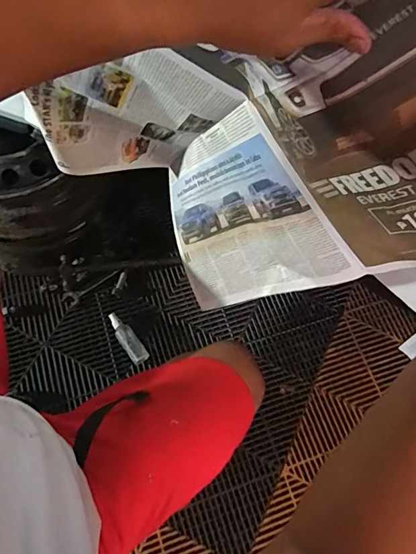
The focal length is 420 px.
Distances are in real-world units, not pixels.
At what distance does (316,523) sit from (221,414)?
1.020ft

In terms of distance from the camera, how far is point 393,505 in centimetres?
25.9

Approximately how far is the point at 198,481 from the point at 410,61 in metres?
0.572

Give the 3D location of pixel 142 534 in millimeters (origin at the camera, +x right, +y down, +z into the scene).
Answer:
(-90, 353, 570)

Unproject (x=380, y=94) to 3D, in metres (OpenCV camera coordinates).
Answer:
(0.136, -0.144, 0.328)

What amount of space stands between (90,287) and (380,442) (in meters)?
0.838

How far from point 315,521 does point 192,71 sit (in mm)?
440

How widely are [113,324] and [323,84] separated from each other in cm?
75.5

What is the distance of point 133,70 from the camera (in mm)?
498

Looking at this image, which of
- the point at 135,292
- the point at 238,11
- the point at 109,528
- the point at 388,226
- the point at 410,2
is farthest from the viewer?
the point at 135,292

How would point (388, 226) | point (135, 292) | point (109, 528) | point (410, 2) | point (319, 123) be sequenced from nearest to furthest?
point (410, 2) → point (319, 123) → point (388, 226) → point (109, 528) → point (135, 292)

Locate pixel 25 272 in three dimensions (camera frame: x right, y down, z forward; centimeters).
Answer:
(-44.9, -1.1, 102.1)

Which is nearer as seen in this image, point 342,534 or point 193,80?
point 342,534

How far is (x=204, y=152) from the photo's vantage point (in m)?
0.637

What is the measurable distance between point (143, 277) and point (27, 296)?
0.282m

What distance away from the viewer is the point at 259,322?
1.012 meters

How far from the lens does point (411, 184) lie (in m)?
0.388

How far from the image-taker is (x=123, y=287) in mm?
1006

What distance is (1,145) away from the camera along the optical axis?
2.717 feet

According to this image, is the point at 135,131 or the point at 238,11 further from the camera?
the point at 135,131

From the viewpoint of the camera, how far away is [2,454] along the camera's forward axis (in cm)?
40.1

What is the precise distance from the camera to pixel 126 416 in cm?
58.7

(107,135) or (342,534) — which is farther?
(107,135)
